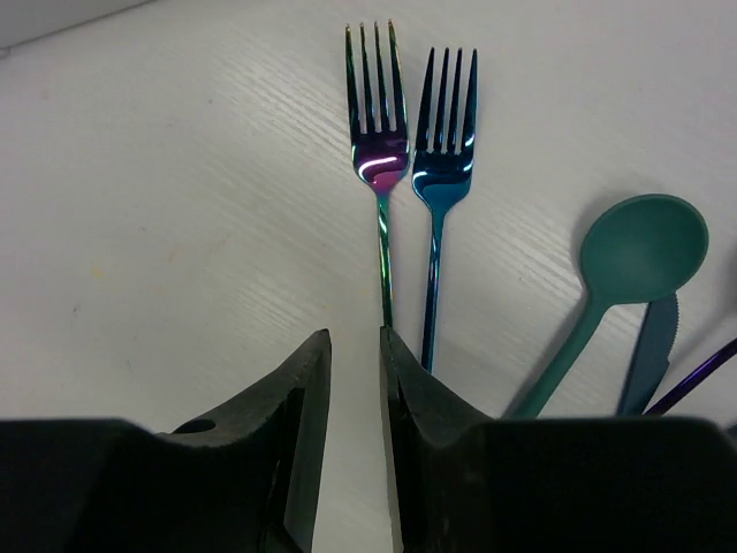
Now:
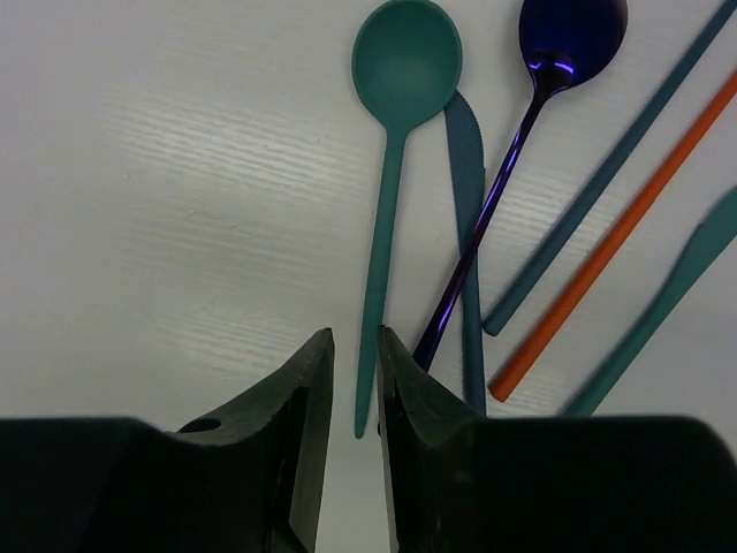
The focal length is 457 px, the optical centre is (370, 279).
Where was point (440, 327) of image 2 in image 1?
hidden
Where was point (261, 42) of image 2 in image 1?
[507, 173]
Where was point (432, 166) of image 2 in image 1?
[618, 342]
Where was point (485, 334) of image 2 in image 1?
hidden
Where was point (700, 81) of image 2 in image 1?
out of view
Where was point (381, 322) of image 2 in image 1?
hidden
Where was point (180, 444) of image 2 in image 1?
on the gripper
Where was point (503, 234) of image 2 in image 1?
hidden
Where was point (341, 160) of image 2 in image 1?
[537, 306]
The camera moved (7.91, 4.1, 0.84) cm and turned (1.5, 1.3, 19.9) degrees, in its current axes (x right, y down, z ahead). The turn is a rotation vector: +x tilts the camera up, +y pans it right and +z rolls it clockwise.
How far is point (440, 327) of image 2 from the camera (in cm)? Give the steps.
Same point in image 1: hidden, so can't triangulate
Estimated depth ≈ 19.0 cm
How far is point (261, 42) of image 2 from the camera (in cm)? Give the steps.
Same point in image 1: (507, 173)
Lens distortion: small
With the camera's turn undone = (507, 173) rotated by (-1.5, -1.3, -19.9) degrees = (454, 148)
Disparity in x = 454 - 261 = 193 px
Pixels from centre = 454 - 370 = 84 px
Depth = (focal length × move right - pixels from centre × move ahead) / disparity = (457 × 7.91 - 84 × 0.84) / 193 = (3614.87 - 70.56) / 193 = 3544.31 / 193 = 18.4 cm
